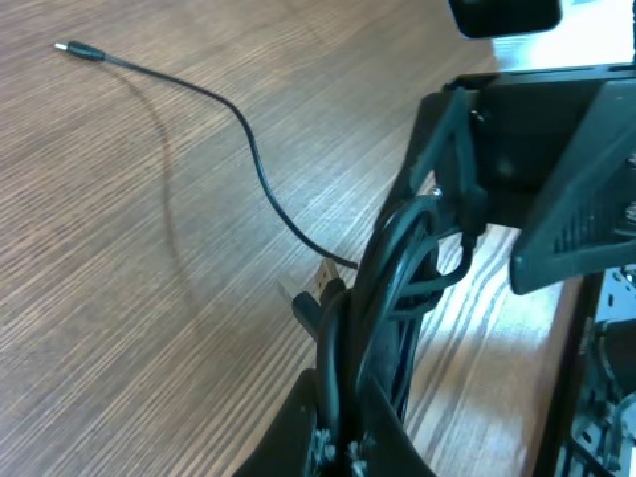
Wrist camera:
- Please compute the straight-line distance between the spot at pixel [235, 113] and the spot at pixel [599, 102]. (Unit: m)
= 0.251
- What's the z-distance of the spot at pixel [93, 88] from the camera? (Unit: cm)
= 28.5
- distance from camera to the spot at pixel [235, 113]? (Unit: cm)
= 32.6
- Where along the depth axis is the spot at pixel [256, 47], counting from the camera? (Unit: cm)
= 35.9
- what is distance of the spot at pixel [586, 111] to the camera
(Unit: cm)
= 14.6
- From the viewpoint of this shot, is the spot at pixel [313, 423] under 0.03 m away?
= No.
